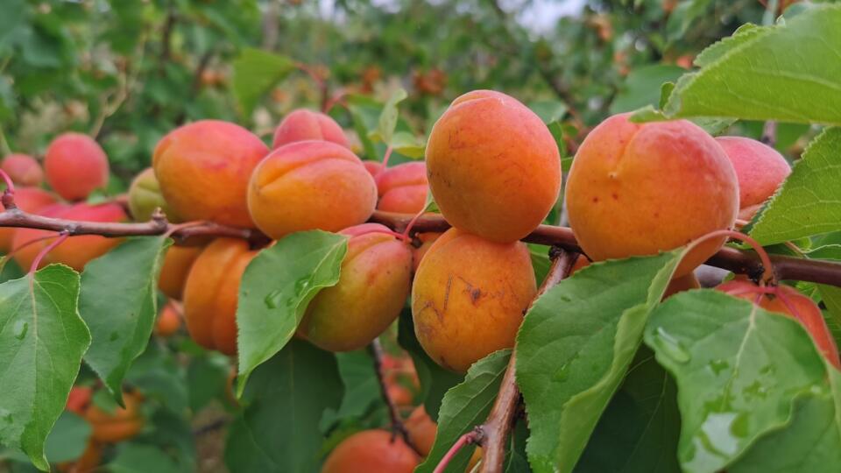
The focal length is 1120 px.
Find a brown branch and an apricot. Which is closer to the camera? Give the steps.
Brown branch: at (388, 398), depth ≈ 43.5 cm
Apricot: at (650, 191), depth ≈ 27.1 cm
Compare the depths: 27.1 < 43.5
Closer: apricot
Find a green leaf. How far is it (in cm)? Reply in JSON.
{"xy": [282, 293], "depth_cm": 32.6}
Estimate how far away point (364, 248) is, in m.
0.336
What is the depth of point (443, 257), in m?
0.308
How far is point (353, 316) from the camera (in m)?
0.331
